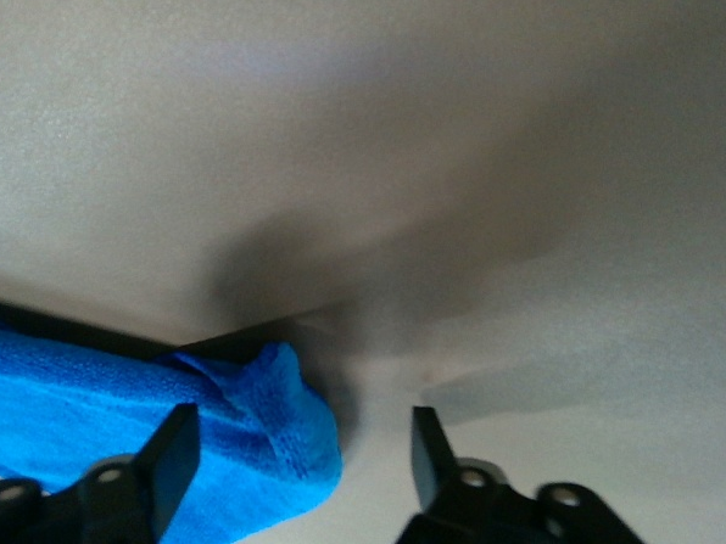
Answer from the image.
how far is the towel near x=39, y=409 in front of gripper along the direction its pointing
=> 7.1 cm
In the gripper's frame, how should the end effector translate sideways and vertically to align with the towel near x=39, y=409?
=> left: 14.0 cm, then down: 2.7 cm
